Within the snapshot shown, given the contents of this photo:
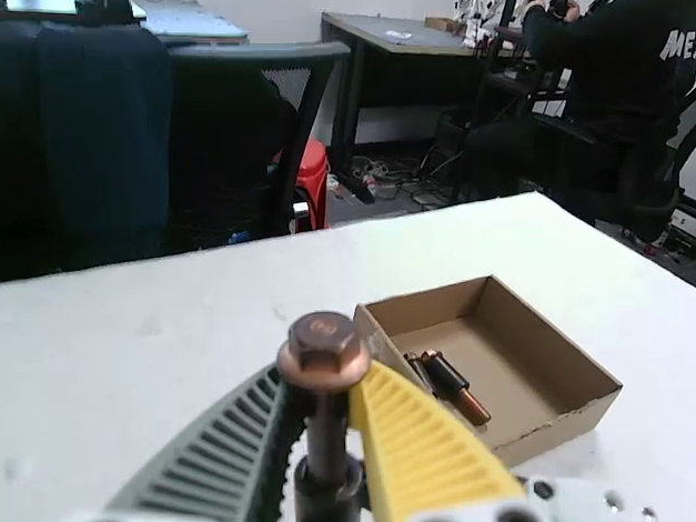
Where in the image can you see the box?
(548, 421)

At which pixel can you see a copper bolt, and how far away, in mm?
(322, 349), 116 mm

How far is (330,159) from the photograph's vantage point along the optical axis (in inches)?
101.21

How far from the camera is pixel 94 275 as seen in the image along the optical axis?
47.4cm

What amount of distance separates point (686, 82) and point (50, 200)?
4.959 feet

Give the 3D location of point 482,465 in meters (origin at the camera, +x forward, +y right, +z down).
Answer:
(0.084, 0.022, 0.034)

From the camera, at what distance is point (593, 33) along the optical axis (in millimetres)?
1350

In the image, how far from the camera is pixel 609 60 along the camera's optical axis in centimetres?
136.9

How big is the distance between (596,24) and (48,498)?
1549 mm

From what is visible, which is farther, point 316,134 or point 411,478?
point 316,134

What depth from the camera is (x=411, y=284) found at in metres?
0.53

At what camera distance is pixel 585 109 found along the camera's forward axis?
59.49 inches

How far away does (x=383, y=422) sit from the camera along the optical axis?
9.2cm

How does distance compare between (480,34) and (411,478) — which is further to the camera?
(480,34)

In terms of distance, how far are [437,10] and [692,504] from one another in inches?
102.77

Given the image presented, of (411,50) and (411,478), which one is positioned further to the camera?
(411,50)

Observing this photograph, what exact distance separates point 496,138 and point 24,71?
1.59 metres

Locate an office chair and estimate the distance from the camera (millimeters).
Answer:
(251, 137), 697 millimeters

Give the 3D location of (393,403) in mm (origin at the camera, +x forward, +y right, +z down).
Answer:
(98, 9, 28)

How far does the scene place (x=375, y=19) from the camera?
2.38m
